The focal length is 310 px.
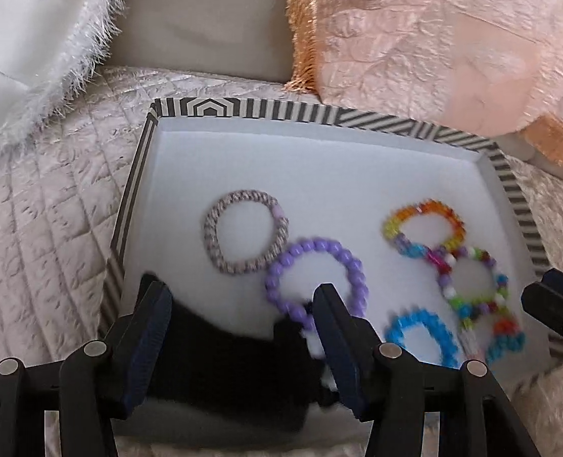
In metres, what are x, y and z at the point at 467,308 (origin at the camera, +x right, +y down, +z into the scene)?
(0.136, 0.058, 0.192)

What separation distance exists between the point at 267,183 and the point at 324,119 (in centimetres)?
7.3

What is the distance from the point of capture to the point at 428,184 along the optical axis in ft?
0.83

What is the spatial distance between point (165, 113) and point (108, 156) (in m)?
0.06

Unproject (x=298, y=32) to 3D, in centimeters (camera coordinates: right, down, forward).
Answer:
(2.0, -16.9, 23.3)

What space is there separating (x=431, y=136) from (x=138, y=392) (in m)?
0.29

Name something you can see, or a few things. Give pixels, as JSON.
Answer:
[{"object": "striped tray", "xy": [513, 194]}, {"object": "purple bead bracelet", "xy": [316, 275]}, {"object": "grey woven band", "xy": [245, 237]}, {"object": "rainbow bracelet", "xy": [422, 224]}]

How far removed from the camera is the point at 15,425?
0.04 m

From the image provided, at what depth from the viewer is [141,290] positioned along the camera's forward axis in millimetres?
166

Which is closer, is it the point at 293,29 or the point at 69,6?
the point at 69,6

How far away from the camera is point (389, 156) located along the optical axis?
0.26 metres

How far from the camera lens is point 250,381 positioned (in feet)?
0.47

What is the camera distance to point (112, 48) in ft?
0.96

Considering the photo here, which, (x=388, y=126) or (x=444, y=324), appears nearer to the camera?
(x=444, y=324)

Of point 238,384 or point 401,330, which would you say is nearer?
point 238,384

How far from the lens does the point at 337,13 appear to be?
8.93 inches

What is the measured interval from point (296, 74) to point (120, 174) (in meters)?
0.20

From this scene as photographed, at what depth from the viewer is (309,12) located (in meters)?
0.22
